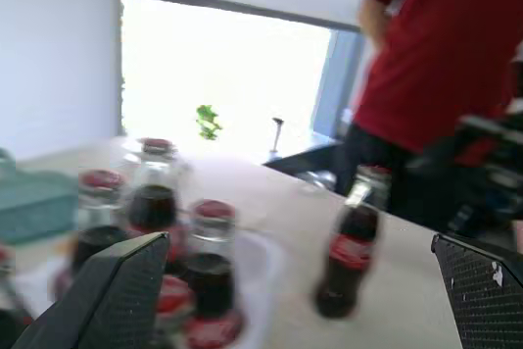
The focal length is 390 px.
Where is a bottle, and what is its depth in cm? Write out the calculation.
Pixel: (350, 256)
Edge pixels: (331, 318), (376, 166)
Apparent size = √((376 - 331)² + (318 - 166)²) = 159 px
Real size ≈ 17.5 cm
Distance from the camera = focal length · real size / apparent size = 390 · 17.5 / 159 = 42.9 cm
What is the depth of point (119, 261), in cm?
7.4
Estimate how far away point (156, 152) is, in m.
0.322
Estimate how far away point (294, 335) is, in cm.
40.5
